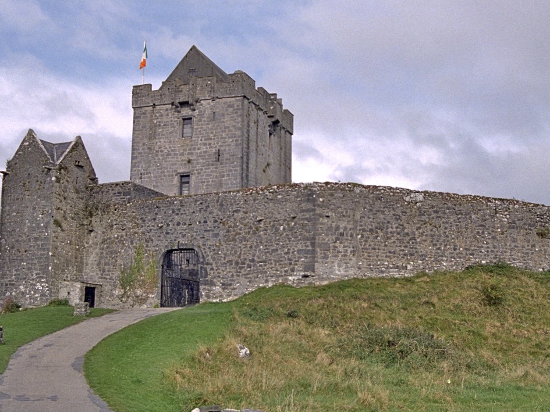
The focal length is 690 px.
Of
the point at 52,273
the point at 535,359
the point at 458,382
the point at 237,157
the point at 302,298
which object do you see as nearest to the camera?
the point at 458,382

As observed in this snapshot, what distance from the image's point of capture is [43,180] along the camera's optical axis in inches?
1271

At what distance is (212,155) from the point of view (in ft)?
135

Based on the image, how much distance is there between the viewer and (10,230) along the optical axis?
3241 centimetres

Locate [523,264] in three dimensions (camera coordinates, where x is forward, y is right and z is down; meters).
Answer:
(30.85, 10.92, 2.58)

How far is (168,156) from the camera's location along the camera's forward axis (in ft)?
138

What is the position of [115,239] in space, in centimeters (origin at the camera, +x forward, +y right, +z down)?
(3330, -772, 160)

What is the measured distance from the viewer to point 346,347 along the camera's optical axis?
21790 mm

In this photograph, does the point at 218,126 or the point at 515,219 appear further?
the point at 218,126

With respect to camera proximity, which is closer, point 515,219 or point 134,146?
point 515,219

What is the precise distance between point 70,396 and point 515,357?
14.1 m

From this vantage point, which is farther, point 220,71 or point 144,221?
point 220,71

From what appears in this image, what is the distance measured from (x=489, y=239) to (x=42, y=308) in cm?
1986

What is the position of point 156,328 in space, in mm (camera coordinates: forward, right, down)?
(23715, -4083, 4196)

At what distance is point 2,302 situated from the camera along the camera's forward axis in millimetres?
31673

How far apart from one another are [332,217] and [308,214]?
3.34ft

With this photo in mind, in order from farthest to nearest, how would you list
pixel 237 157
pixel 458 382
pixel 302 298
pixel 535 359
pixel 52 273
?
1. pixel 237 157
2. pixel 52 273
3. pixel 302 298
4. pixel 535 359
5. pixel 458 382

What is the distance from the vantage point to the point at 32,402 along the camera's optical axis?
1377cm

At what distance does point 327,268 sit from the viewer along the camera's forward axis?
29.0 m

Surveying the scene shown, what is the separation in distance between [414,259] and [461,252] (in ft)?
7.21

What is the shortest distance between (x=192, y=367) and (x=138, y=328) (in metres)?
7.10

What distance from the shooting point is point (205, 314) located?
25.5 meters

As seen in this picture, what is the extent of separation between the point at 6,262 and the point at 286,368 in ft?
61.2
